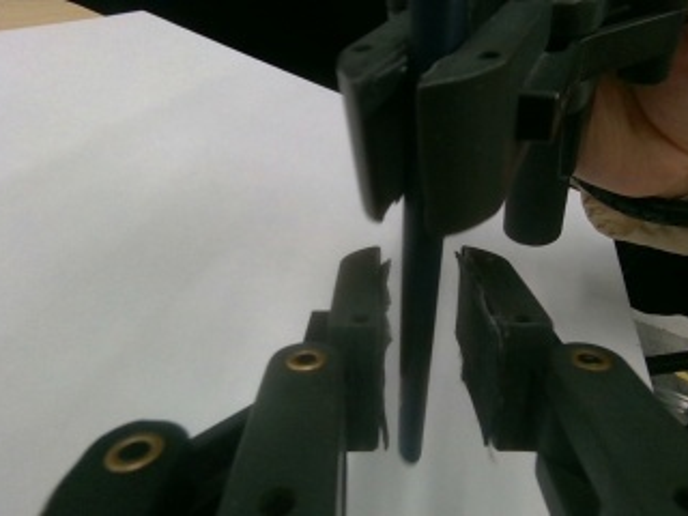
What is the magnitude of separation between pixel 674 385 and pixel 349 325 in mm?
1456

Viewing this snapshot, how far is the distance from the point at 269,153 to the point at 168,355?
0.601ft

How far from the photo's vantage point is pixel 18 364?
171 millimetres

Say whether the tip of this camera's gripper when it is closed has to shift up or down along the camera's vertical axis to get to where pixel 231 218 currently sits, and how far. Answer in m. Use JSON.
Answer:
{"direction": "up", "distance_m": 0.029}

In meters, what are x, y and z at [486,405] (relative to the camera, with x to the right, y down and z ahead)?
(0.026, 0.027, 0.084)

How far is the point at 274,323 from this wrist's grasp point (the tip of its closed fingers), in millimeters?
118

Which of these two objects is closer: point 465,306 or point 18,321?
point 465,306

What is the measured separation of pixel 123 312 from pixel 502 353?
170 mm

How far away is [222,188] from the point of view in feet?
0.937

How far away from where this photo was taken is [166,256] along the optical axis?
0.230 metres

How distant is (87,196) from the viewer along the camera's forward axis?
24.7 centimetres

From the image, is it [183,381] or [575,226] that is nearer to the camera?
[183,381]

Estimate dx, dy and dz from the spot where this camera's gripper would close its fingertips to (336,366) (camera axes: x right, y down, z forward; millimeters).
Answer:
(-19, 10, -40)

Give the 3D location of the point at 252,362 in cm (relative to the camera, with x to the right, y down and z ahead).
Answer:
(-3.8, 4.3, 19.7)

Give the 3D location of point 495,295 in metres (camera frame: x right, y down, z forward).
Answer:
(0.029, 0.007, 0.087)

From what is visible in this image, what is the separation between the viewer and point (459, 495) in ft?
0.570

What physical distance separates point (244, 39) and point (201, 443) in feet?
3.933

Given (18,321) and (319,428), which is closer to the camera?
(319,428)

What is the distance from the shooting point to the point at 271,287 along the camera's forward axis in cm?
23.4

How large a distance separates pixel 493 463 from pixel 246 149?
0.249m

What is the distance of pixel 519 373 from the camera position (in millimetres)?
77

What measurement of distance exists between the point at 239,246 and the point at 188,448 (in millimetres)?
193

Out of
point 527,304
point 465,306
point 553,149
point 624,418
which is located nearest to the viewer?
point 624,418

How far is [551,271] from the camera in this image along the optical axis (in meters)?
0.308

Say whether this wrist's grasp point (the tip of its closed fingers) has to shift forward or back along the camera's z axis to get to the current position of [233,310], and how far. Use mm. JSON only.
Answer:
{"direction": "forward", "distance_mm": 104}

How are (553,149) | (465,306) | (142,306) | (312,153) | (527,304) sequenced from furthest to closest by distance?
(312,153), (142,306), (553,149), (465,306), (527,304)

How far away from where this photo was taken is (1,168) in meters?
0.246
